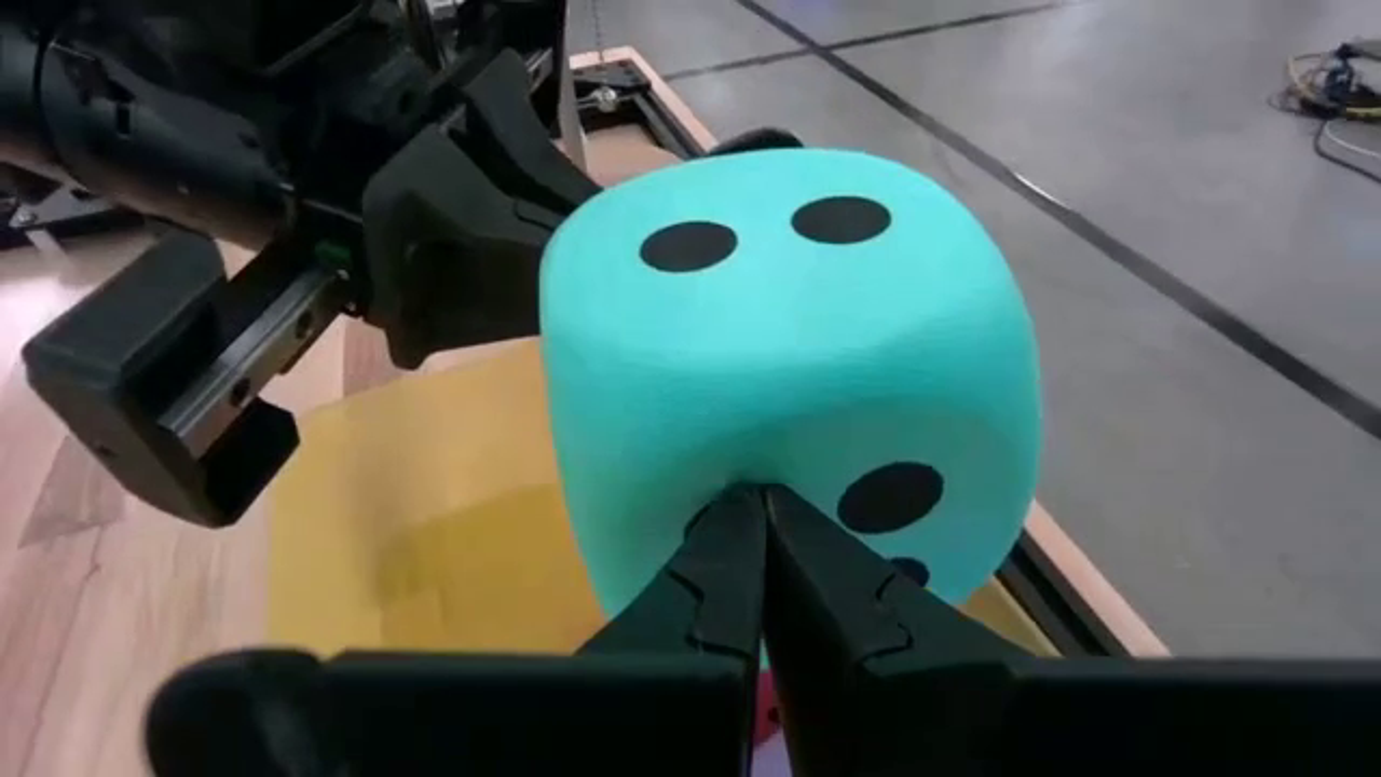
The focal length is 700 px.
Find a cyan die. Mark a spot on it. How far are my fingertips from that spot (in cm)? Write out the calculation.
Where the fingertips would meet: pixel (762, 509), depth ≈ 10.9 cm
Cyan die: pixel (788, 344), depth ≈ 10.3 cm
Ahead = object depth - fingertip depth = 10.3 - 10.9 = -0.6 cm
Right of the fingertips ≈ 0.3 cm
Down from the fingertips ≈ -2.5 cm
Straight-line distance = sqrt(ahead^2 + right^2 + down^2) = sqrt((-0.6)^2 + 0.3^2 + (-2.5)^2) = 2.6 cm
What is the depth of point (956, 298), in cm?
10.7
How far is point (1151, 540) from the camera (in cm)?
122.4
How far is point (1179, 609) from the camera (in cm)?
113.0
